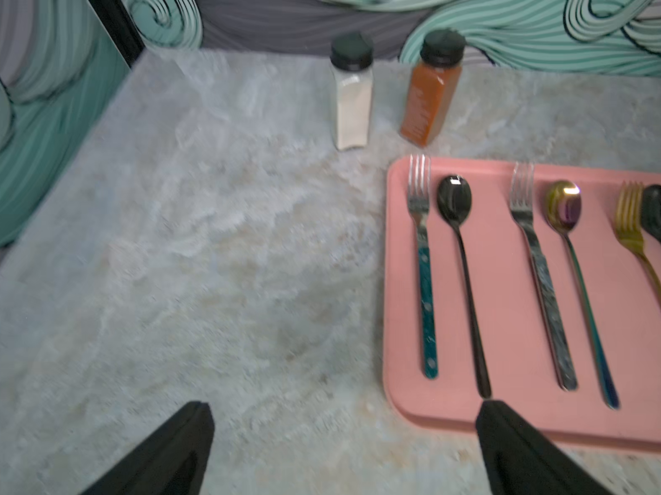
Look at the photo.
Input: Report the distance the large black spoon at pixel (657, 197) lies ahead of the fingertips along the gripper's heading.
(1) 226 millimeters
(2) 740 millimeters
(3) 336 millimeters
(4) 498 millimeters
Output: (1)
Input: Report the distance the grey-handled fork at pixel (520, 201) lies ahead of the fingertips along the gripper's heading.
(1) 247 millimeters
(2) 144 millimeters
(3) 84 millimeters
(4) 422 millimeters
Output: (1)
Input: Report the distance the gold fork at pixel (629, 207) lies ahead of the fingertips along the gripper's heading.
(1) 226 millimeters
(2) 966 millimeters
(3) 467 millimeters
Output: (1)
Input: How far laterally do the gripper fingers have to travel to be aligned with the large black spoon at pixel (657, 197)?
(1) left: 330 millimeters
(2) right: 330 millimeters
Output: (2)
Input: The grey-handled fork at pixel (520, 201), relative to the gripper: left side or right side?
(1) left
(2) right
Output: (2)
